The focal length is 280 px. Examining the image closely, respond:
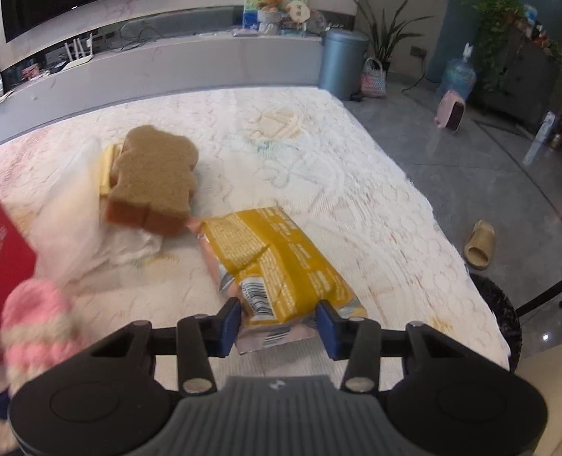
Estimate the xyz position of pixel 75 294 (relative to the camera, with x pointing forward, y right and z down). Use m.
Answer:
(0.179, -0.171, 0.053)

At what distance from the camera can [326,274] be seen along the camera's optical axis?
154mm

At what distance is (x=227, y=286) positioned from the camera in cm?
16.0

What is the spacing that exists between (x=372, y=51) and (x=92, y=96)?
1.772 m

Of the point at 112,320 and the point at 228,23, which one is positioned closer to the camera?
the point at 112,320

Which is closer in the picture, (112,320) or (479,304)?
(112,320)

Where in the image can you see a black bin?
(498, 313)

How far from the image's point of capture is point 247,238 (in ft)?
0.620

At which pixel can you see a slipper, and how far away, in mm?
[479,249], 732 mm

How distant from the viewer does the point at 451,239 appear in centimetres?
82.2

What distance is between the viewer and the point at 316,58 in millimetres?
1412

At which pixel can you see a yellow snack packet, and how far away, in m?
(279, 264), 0.155 m

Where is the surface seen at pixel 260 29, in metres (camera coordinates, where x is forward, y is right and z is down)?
(1.332, -0.119, -1.180)

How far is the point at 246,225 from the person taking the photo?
0.198m

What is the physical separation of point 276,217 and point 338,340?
13.3cm

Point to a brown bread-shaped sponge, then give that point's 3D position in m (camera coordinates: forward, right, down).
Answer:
[154, 183], at (0.200, -0.099, -0.036)

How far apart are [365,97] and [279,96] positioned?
4.389 feet

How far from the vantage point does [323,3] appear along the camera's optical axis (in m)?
1.324

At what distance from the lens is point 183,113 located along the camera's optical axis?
0.371 metres

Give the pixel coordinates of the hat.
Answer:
(36, 324)

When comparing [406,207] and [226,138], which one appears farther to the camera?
[226,138]

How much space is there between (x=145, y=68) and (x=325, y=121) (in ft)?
4.560
